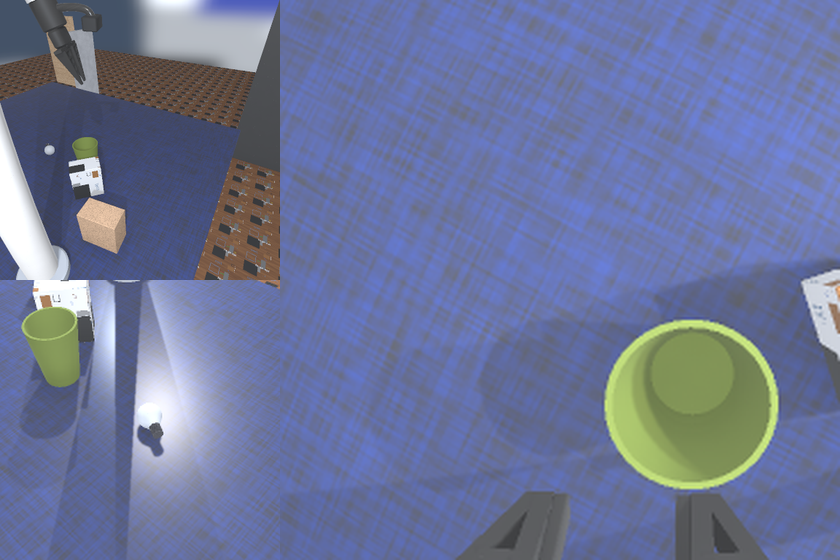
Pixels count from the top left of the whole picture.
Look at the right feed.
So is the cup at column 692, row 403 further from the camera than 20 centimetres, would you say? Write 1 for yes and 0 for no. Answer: 1
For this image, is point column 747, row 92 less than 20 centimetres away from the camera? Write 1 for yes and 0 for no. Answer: 0
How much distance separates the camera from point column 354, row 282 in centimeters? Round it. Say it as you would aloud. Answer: Forty centimetres
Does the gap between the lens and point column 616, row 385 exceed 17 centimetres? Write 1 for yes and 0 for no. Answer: 1
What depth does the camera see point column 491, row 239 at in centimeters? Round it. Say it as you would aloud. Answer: Thirty-nine centimetres
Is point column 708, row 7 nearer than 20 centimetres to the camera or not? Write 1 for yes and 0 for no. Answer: 0
